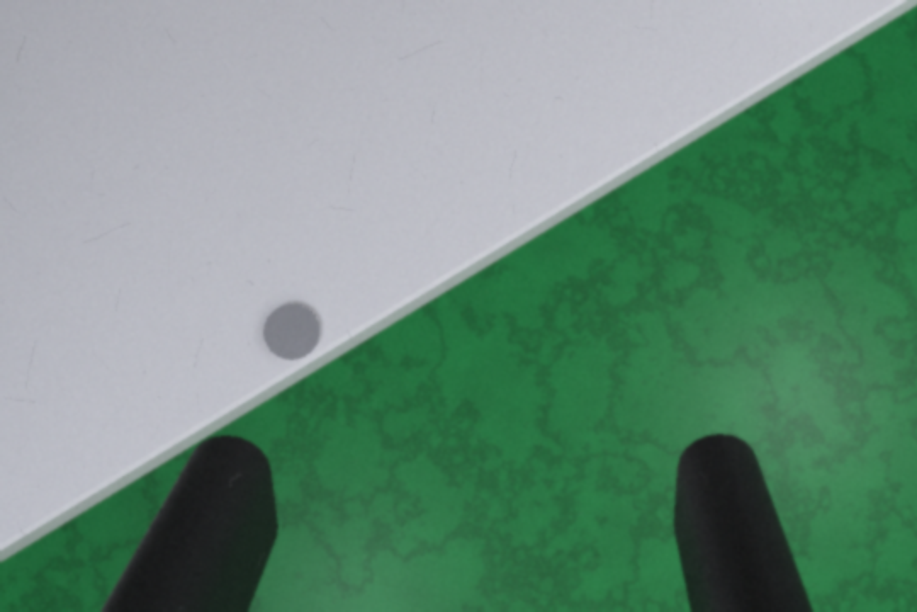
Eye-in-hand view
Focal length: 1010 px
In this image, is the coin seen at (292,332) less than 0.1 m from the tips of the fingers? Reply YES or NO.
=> NO
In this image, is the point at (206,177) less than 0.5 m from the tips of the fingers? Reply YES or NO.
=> YES
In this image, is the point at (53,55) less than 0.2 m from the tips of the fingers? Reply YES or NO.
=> NO
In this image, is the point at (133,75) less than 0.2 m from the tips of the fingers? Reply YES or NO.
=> NO
